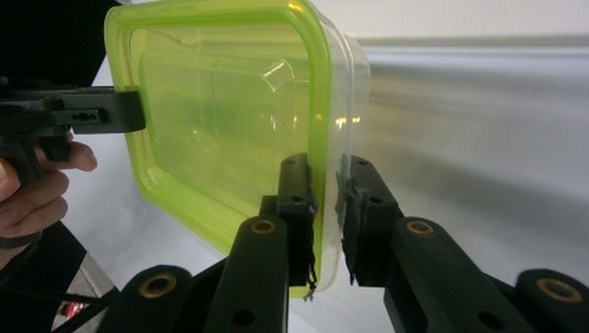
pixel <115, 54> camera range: 6.5 in
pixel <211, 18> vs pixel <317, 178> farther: pixel <211, 18>
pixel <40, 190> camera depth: 8.3 in
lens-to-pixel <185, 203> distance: 7.4 in
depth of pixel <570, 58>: 5.5 in
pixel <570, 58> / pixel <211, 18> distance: 6.4 in
